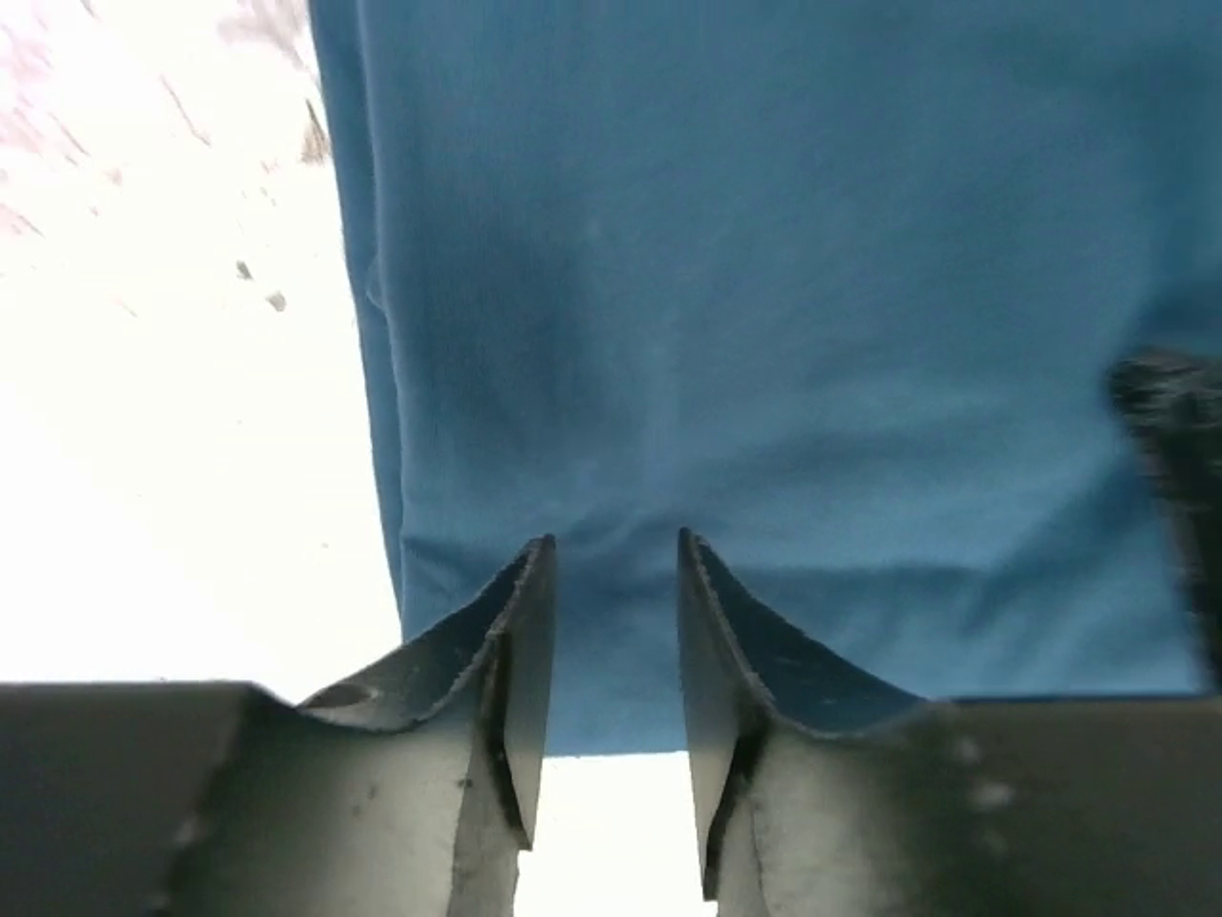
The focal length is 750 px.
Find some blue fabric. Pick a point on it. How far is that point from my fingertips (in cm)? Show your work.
Where the fingertips would meet: at (613, 555), depth: about 14.9 cm
Blue fabric: at (787, 277), depth: about 14.7 cm
Forward = object depth - fingertip depth = 14.7 - 14.9 = -0.2 cm
Right of the fingertips: about 3.4 cm
Down from the fingertips: about -5.5 cm
Distance = sqrt(forward^2 + right^2 + down^2) = sqrt((-0.2)^2 + 3.4^2 + (-5.5)^2) = 6.5 cm
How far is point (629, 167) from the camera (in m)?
0.139
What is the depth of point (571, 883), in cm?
23.0
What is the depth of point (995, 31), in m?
0.131
